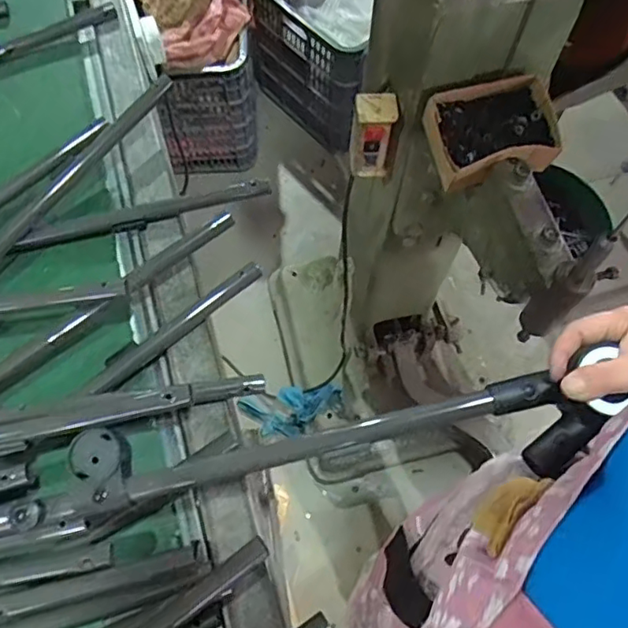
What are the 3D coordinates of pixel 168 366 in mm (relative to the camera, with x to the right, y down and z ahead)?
(-144, 52, 577)

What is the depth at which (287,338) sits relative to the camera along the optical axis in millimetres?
1456

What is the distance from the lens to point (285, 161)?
5.982 feet

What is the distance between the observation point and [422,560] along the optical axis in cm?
47.4

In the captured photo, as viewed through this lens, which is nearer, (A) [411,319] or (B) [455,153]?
(B) [455,153]

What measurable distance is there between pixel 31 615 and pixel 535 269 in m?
0.533

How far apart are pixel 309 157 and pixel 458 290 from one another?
63.6 cm

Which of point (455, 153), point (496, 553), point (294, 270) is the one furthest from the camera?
point (294, 270)

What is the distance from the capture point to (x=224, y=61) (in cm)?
143.1

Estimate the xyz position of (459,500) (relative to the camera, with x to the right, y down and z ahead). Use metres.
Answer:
(0.121, 0.154, 0.479)

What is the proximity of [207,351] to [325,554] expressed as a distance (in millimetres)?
876

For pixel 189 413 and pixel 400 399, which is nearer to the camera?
pixel 189 413

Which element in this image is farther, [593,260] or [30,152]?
[30,152]

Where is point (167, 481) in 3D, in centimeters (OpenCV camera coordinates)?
(-10.9, 12.5, 43.7)

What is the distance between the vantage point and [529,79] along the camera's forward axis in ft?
2.013

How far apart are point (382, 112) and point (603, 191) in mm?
1186

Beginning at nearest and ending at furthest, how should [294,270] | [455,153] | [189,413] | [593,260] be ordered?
[593,260] < [189,413] < [455,153] < [294,270]

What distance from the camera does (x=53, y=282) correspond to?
2.002ft

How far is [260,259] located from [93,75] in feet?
2.986

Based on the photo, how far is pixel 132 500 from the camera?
1.412 ft

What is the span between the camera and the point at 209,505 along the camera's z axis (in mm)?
523

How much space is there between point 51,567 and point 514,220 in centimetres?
53.7

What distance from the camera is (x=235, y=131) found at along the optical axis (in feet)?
5.260
